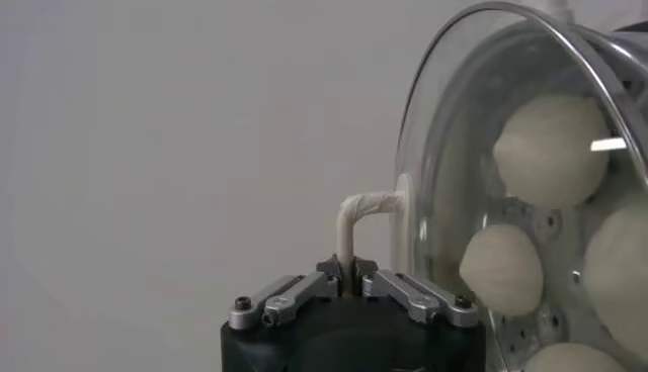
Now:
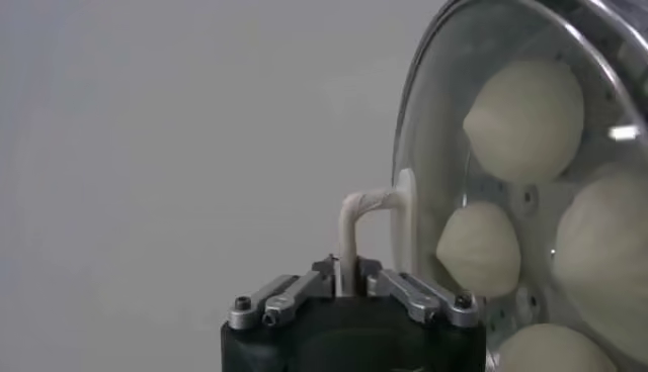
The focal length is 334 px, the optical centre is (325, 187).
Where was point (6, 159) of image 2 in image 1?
[45, 166]
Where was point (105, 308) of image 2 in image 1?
[127, 314]
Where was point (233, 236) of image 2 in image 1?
[253, 248]
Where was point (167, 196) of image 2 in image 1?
[192, 207]
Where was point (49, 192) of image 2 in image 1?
[81, 199]
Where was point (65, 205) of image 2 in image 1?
[96, 212]
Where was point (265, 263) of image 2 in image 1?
[283, 276]
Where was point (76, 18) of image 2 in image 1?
[118, 38]
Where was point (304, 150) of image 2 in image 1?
[325, 167]
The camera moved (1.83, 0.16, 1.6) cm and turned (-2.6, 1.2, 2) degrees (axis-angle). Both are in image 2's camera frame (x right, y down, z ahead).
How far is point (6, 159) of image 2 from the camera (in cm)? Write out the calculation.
Same point in image 1: (45, 166)
Lens distortion: small
Without the rotation = (45, 166) rotated by (2.6, -1.2, -2) degrees = (31, 160)
Disparity in x = 31 - 6 = 25 px
Pixels from centre = 31 - 325 = -294 px
Depth = (focal length * move right - pixels from centre * move ahead) / disparity = (334 * 1.83 - (-294) * 1.6) / 25 = (611.22 - (-470.4)) / 25 = 1081.62 / 25 = 43.3 cm
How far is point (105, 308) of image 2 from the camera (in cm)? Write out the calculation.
Same point in image 1: (127, 314)
Lens distortion: small
Without the rotation = (127, 314) rotated by (2.6, -1.2, -2) degrees = (125, 305)
Disparity in x = 125 - 105 = 20 px
Pixels from centre = 125 - 325 = -200 px
Depth = (focal length * move right - pixels from centre * move ahead) / disparity = (334 * 1.83 - (-200) * 1.6) / 20 = (611.22 - (-320)) / 20 = 931.22 / 20 = 46.6 cm
